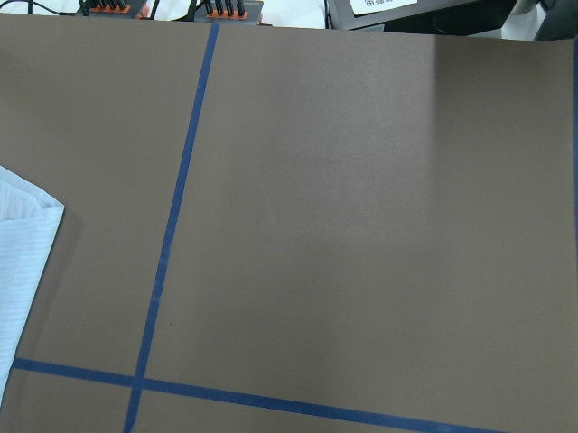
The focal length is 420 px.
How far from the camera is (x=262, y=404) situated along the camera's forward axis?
38.0 cm

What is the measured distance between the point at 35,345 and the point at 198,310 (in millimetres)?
166

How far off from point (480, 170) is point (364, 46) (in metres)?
0.186

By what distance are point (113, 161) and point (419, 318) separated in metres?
0.357

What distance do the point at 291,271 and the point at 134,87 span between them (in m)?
0.279

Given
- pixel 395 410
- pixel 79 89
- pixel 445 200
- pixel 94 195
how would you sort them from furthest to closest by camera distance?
pixel 79 89, pixel 94 195, pixel 445 200, pixel 395 410

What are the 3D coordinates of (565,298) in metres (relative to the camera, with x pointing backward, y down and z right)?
(-0.383, 0.077, 0.254)

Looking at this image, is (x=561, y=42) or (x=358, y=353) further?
(x=561, y=42)

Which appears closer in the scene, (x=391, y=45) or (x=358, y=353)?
(x=358, y=353)

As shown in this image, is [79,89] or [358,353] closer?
[358,353]

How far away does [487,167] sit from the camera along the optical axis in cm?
42.2

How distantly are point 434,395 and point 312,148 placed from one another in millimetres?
264

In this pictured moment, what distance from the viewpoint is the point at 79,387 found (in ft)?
1.302

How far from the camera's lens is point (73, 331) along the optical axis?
0.412 m

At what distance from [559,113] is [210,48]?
1.260 ft

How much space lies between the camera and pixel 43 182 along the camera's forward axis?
458 millimetres

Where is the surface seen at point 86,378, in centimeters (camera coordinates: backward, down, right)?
(-39.9, 15.6, -19.5)

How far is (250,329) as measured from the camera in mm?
399

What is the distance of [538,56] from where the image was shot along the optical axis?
0.448m

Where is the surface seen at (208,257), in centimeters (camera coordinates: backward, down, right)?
(-42.0, 4.3, -8.2)

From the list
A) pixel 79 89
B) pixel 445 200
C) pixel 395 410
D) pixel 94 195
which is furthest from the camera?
pixel 79 89

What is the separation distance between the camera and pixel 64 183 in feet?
1.494

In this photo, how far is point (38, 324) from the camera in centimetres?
41.7
